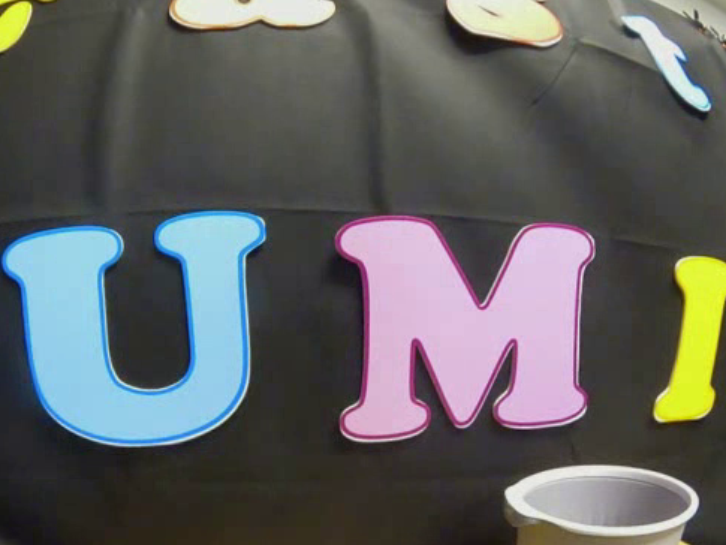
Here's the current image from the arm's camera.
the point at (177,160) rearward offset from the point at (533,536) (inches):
3.8
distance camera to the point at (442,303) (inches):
21.5
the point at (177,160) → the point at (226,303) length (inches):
7.7
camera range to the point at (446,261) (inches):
21.6
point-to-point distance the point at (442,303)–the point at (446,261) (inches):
2.2
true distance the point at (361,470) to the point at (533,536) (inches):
8.9
